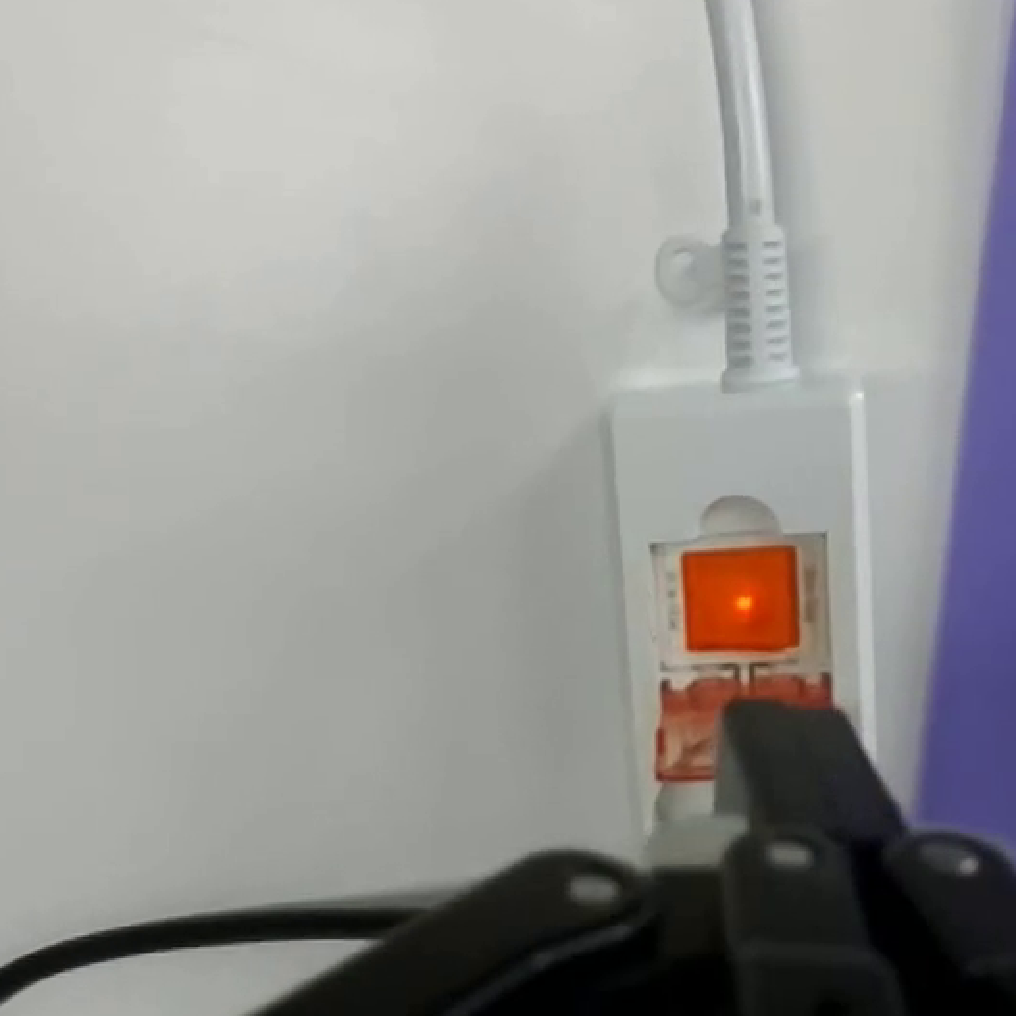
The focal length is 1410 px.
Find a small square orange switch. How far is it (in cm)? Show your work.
Pixel: (737, 578)
Endpoints: (683, 604), (796, 597)
Size in the image = √((796 − 683)² + (604 − 597)²) = 113 px
Real size ≈ 2.1 cm
Depth = focal length × real size ÷ size in the image = 1410 × 2.1 ÷ 113 = 26.2 cm
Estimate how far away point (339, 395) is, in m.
0.307
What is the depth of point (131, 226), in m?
0.304
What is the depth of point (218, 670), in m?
0.327
